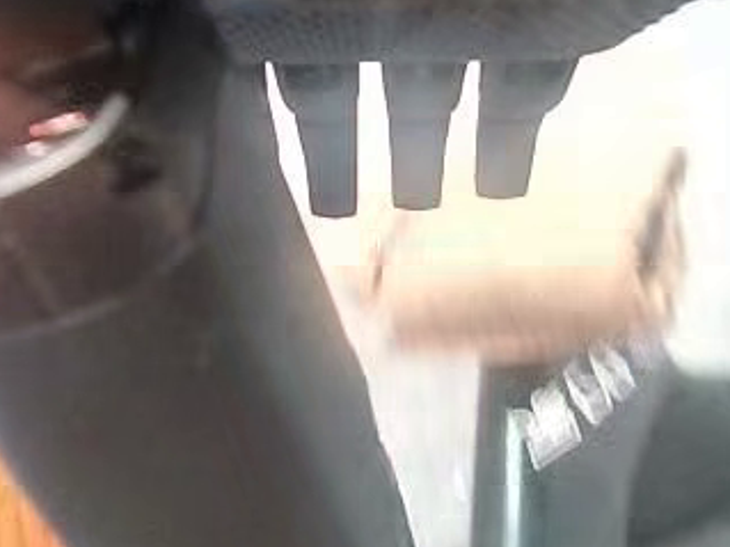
point (461, 28) depth value - 6.7 centimetres.
point (573, 40) depth value - 7.1 centimetres.
point (305, 522) depth value - 9.0 centimetres.
point (236, 26) depth value - 6.8 centimetres.
point (605, 458) depth value - 29.0 centimetres.
point (211, 401) depth value - 7.4 centimetres.
camera range to point (316, 262) - 8.3 centimetres.
